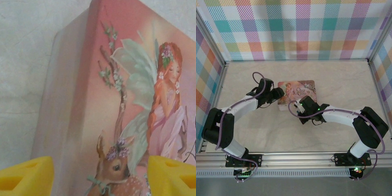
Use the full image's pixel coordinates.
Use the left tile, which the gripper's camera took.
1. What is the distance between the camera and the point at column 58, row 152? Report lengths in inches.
4.2 in from the camera.
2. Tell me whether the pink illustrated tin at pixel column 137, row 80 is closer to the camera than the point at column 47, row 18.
Yes
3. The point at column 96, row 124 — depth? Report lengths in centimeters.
Approximately 9.6 cm.
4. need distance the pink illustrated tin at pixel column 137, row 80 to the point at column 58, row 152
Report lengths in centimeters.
6.8 cm or so.
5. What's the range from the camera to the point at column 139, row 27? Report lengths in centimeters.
I'd say 11.7 cm.
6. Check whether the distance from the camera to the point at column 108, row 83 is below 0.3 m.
Yes
